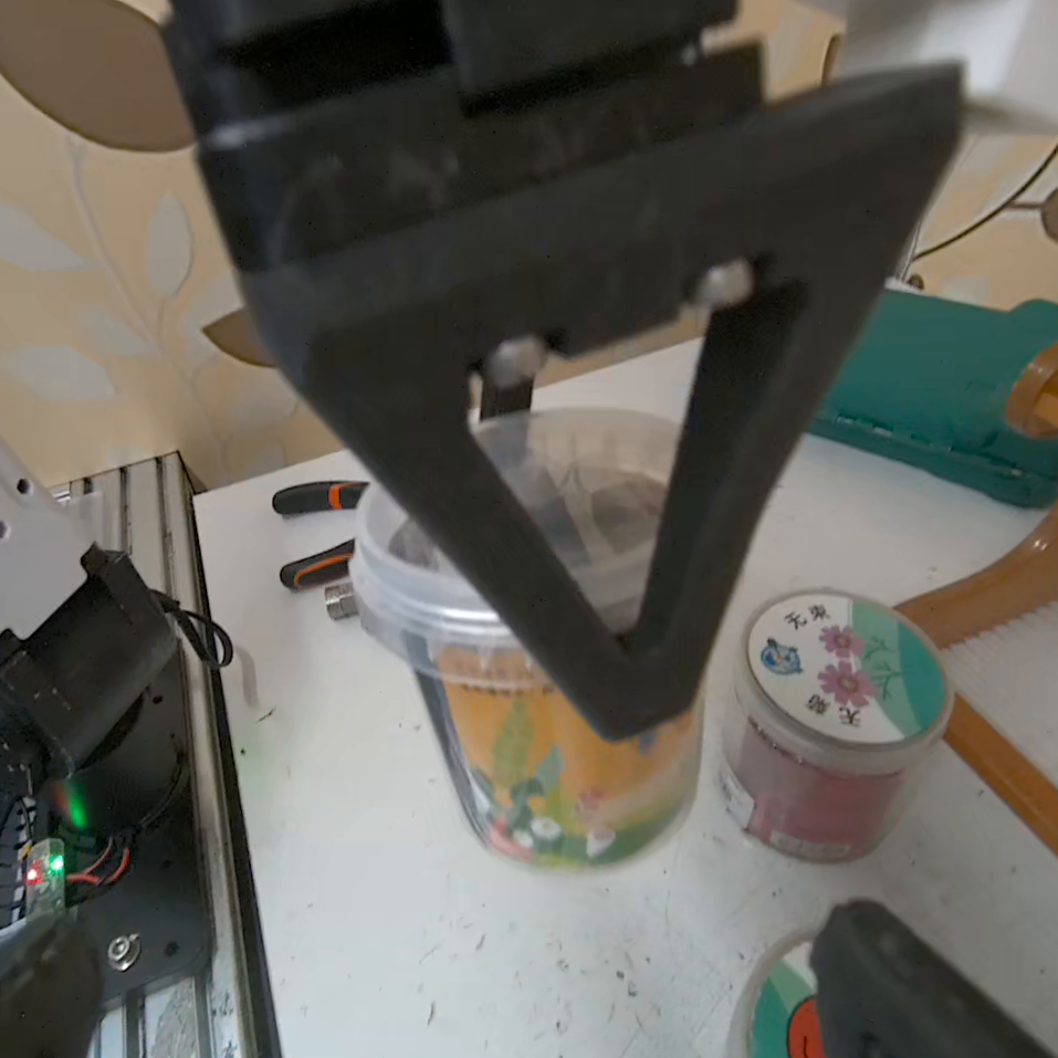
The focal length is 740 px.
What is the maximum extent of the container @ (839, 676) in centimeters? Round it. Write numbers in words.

Eleven centimetres

